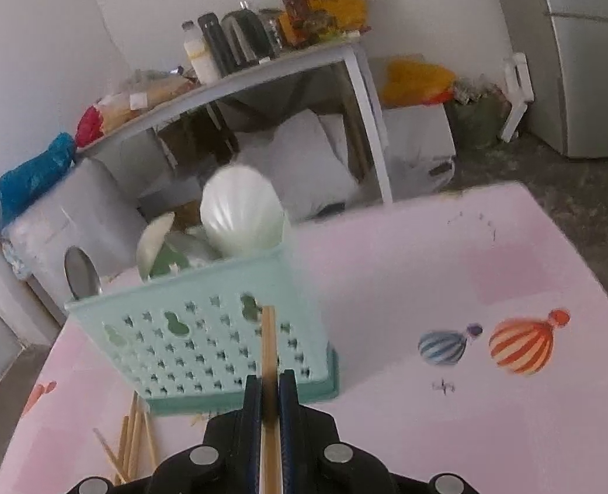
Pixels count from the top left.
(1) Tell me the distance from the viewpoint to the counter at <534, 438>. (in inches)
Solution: 7.3
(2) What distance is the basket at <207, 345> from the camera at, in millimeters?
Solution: 247
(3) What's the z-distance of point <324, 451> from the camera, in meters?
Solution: 0.077
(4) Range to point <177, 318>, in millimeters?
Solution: 233
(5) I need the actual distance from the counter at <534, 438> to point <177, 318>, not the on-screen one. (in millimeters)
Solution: 267
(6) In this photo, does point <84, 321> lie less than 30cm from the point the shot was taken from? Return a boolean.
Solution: True
